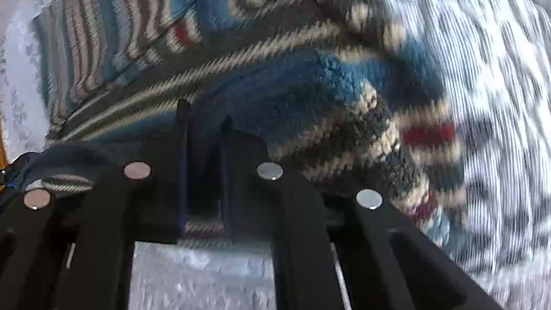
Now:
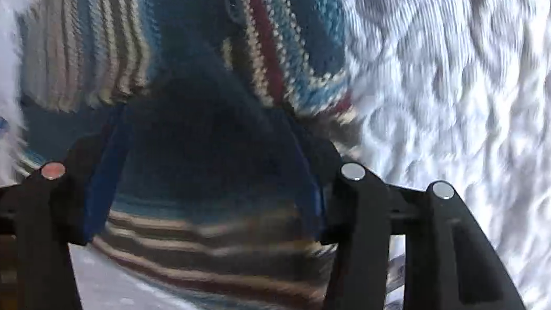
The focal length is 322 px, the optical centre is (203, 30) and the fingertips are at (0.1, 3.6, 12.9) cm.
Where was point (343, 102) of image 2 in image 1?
out of view
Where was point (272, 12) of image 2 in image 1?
out of view
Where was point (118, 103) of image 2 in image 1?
[146, 50]
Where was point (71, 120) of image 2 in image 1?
[98, 91]
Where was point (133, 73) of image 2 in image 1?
[157, 16]
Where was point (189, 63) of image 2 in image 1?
out of view
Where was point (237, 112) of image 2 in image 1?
[265, 9]
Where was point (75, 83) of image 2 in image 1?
[99, 55]
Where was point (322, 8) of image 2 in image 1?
out of view
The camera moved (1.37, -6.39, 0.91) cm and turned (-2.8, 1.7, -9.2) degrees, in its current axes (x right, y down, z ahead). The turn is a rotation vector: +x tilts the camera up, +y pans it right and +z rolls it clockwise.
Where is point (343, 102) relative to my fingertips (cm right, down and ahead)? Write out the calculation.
Same point in image 1: out of view, so can't triangulate
Depth: about 14.2 cm
Right of the camera: about 6.7 cm
Down from the camera: about 3.5 cm
Offset = (right, down, depth) - fingertips = (6.7, 3.5, 14.2) - (0.1, 3.6, 12.9) = (6.6, -0.1, 1.3) cm
Between the fingers? no
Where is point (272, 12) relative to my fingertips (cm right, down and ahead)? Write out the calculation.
Same point in image 1: out of view, so can't triangulate
Depth: about 16.6 cm
Right of the camera = (x - centre x) * depth / focal length = (272 - 203) * 16.6 / 322 = 3.6 cm
Down from the camera = (y - centre y) * depth / focal length = (12 - 30) * 16.6 / 322 = -0.9 cm
Offset = (right, down, depth) - fingertips = (3.6, -0.9, 16.6) - (0.1, 3.6, 12.9) = (3.5, -4.5, 3.7) cm
Between the fingers? no
